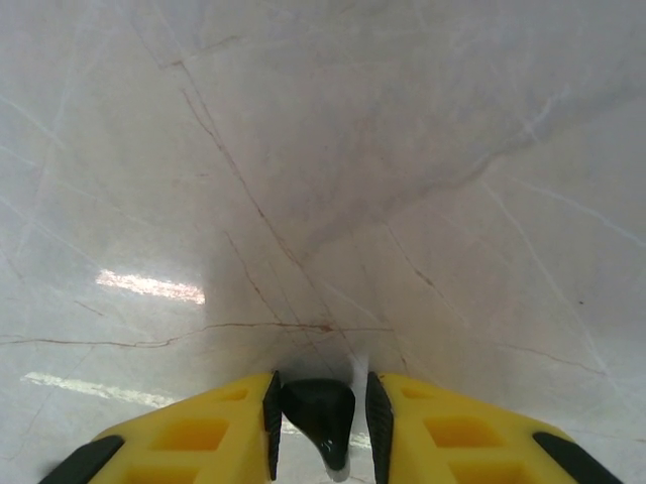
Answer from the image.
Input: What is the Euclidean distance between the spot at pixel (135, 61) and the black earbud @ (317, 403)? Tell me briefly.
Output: Straight line: 7.5 centimetres.
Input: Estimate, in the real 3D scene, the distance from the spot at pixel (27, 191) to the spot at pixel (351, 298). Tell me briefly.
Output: Around 6.8 centimetres, point to point.
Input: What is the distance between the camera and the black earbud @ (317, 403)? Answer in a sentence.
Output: It's 8.5 centimetres away.
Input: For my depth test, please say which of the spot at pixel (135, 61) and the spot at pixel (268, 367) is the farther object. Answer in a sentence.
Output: The farther one is the spot at pixel (268, 367).
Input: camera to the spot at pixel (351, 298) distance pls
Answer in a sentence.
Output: I'd estimate 8.3 centimetres.
